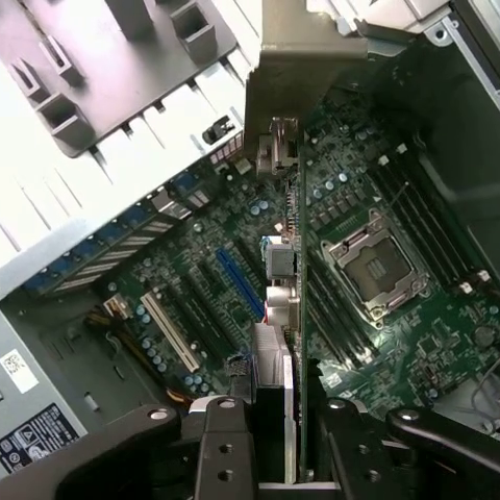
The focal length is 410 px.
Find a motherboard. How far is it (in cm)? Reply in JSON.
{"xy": [402, 327], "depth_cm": 39.8}
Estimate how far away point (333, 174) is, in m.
0.393
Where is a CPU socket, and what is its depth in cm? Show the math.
Pixel: (370, 263)
Edges: (353, 234), (400, 305)
Apparent size = sqrt((400 - 353)^2 + (305 - 234)^2) = 85 px
Actual size ≈ 8.3 cm
Depth = focal length * actual size / apparent size = 410 * 8.3 / 85 = 40.0 cm
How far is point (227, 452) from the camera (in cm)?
8.6
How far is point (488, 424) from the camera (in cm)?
40.8
